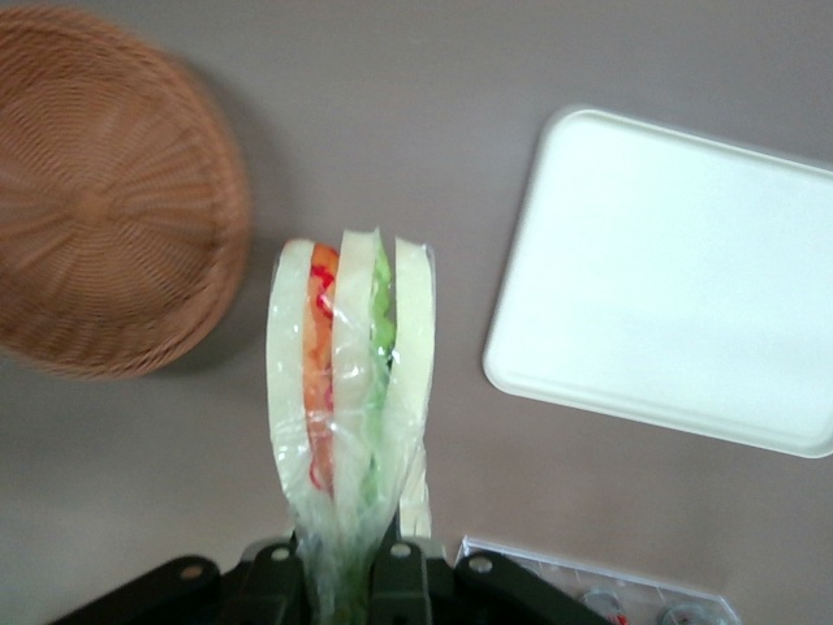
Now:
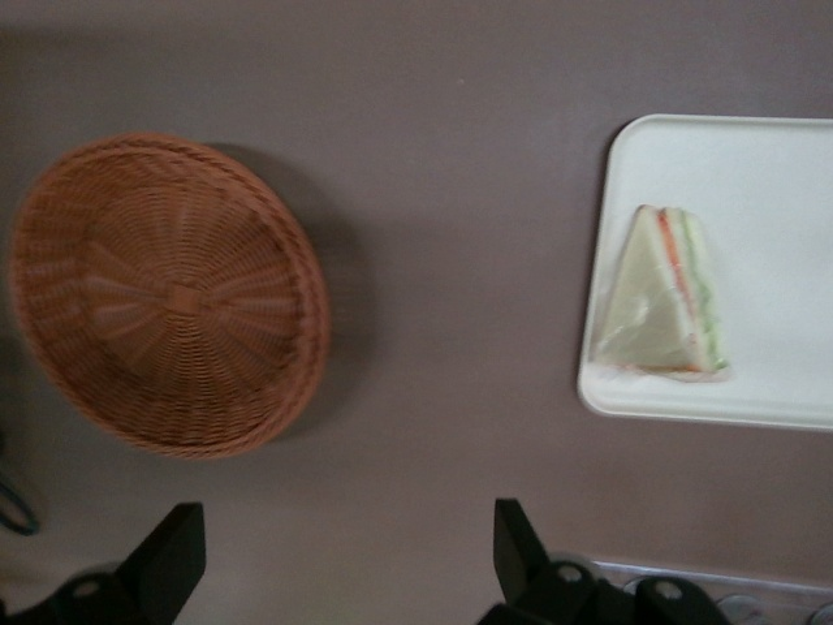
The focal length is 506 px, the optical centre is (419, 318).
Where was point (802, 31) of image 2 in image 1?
[718, 63]
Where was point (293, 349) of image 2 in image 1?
[202, 280]
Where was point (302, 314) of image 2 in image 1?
[217, 244]
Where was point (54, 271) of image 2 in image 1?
out of view
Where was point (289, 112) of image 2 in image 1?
[238, 35]
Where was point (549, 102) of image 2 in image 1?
[495, 78]
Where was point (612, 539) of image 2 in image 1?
[495, 521]
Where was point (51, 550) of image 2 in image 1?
out of view
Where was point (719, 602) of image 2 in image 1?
[585, 593]
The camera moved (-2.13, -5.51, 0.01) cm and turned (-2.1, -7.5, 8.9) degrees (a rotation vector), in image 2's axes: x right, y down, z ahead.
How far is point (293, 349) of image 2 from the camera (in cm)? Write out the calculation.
In image 1: (202, 280)
Lens distortion: small
Corrected for the turn = (202, 280) rotated by (2.1, 7.5, -8.9) degrees = (272, 291)
Disparity in y = 291 - 349 = -58 px
Pixels from centre = 291 - 318 = -27 px
Depth = (focal length · move down - pixels from centre · move ahead) / disparity = (506 · (-5.51) - (-27) · 0.01) / (-58) = (-2788.06 - (-0.27)) / (-58) = -2787.79 / (-58) = 48.1 cm
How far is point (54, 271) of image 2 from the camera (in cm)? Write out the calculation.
In image 1: out of view, so can't triangulate
Estimated depth ≈ 46.2 cm
